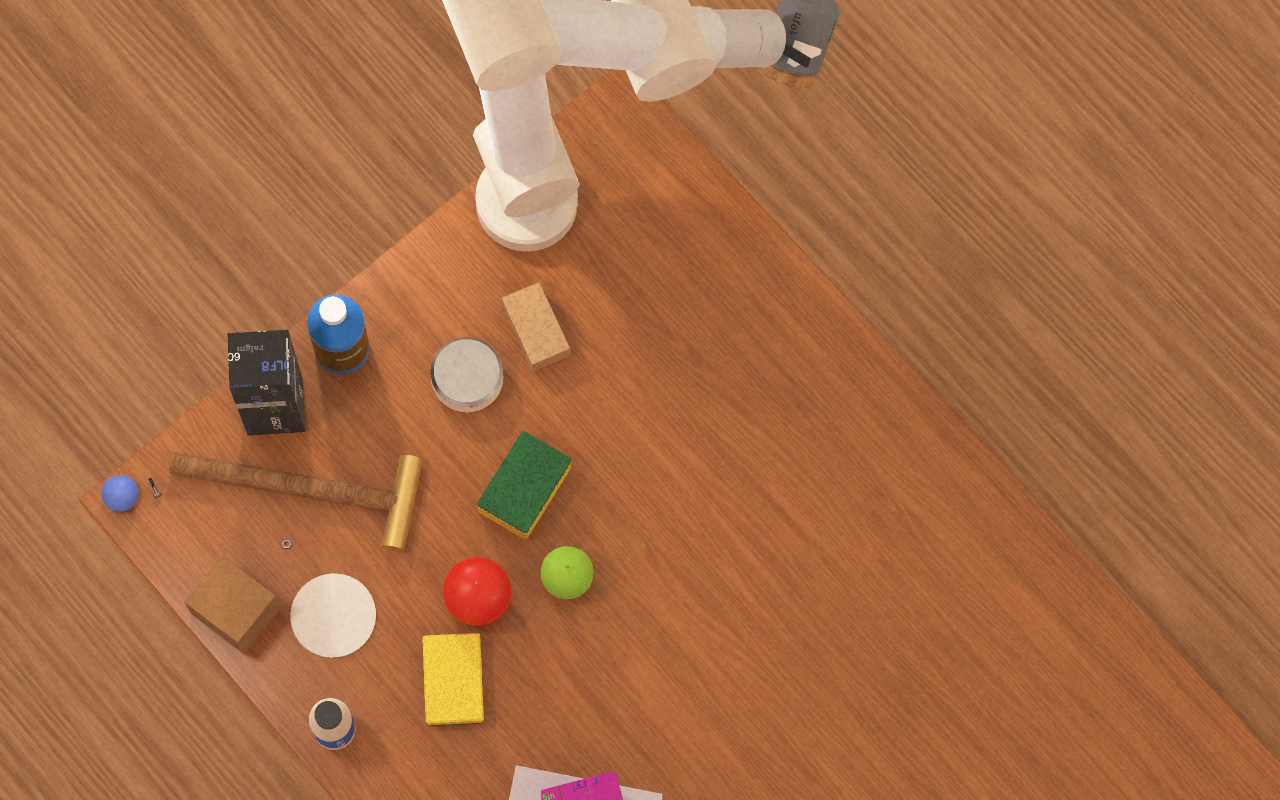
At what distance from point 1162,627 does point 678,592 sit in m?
0.96

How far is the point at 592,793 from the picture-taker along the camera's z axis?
9.790 ft

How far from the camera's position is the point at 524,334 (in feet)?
10.89

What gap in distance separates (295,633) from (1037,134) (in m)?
1.47

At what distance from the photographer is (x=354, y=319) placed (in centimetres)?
322.1

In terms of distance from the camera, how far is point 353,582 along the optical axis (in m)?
3.26

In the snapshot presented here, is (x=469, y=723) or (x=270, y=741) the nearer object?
(x=469, y=723)

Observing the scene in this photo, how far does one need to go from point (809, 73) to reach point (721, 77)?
935 mm

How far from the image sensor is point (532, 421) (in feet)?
10.90

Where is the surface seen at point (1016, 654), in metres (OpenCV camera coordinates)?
(0.437, 0.296, 3.268)

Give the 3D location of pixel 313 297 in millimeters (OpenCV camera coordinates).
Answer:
(-467, -146, 4020)

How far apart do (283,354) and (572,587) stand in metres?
0.43

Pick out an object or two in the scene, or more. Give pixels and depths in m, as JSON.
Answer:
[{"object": "sponge", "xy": [524, 485], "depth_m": 3.262}, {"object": "bottle", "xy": [338, 334], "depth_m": 3.213}]

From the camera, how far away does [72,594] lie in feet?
12.77

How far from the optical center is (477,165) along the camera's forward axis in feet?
13.39

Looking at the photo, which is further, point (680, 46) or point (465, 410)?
point (465, 410)

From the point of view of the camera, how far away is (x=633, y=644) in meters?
3.25
